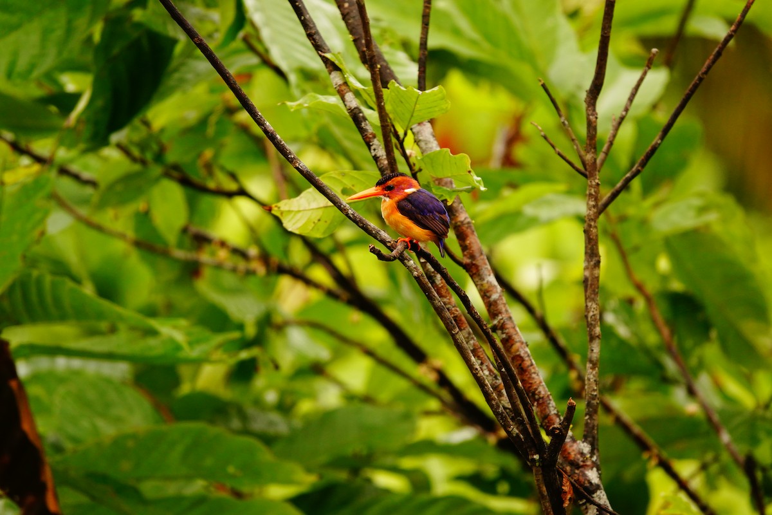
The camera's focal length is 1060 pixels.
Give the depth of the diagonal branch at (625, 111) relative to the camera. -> 103.1 cm
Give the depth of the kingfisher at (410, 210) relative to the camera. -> 95.4 cm
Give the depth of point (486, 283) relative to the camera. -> 101.6 cm
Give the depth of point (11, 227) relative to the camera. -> 125.1 cm
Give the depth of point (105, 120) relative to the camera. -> 131.5 cm
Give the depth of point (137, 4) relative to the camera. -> 130.1 cm
